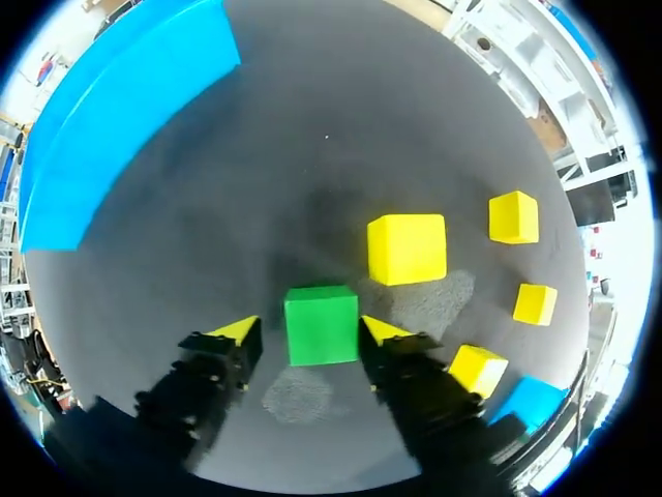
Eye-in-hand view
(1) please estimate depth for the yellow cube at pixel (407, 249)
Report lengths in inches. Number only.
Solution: 3.2
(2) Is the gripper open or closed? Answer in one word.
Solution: Open
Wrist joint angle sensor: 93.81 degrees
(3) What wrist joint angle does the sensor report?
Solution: 93.81 degrees
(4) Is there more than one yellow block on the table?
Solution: Yes, there are several yellow blocks on the table.
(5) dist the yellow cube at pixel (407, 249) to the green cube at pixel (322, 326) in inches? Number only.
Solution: 1.8
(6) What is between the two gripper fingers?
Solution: A green cube is between the two gripper fingers.
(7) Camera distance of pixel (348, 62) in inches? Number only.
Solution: 4.5
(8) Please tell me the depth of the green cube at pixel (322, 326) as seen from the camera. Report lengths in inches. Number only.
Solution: 3.2
